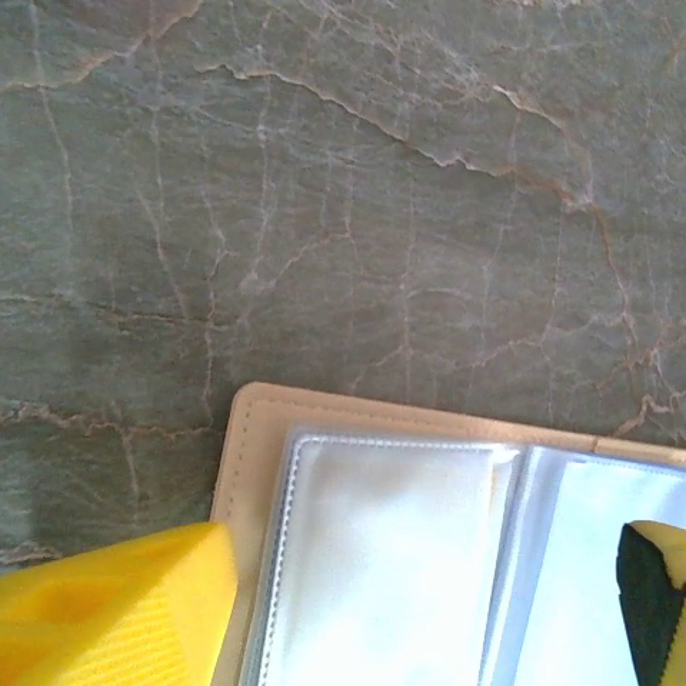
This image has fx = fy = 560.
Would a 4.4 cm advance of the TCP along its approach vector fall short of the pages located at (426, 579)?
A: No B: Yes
A

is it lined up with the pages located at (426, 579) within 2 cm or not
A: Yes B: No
B

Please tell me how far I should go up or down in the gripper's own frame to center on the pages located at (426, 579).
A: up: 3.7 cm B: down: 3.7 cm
B

